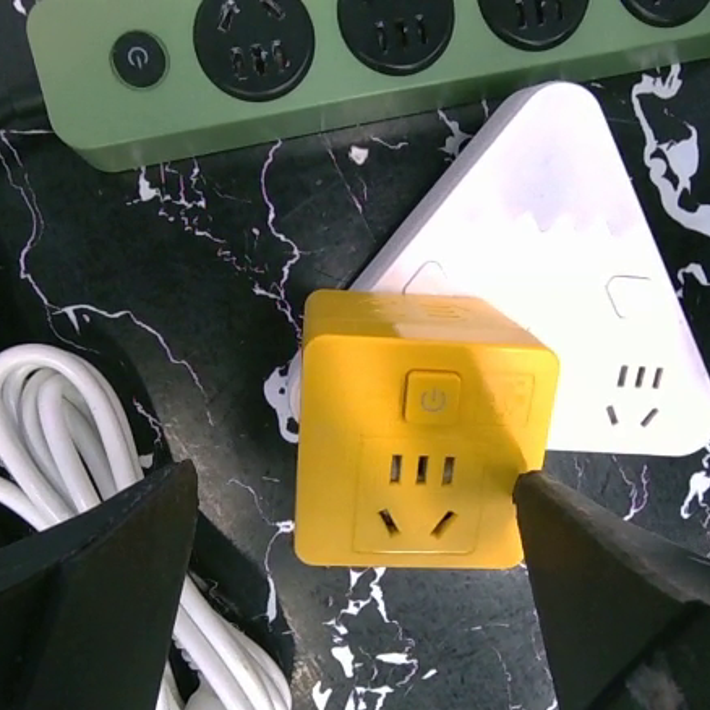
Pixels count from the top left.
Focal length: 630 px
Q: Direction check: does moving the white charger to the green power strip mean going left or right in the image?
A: left
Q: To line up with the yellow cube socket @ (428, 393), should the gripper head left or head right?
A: right
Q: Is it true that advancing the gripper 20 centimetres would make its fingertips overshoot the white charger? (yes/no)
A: yes
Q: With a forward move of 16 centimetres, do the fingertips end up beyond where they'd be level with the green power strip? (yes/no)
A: yes
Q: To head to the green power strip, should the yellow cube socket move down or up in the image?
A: up
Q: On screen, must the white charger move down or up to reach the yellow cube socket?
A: down
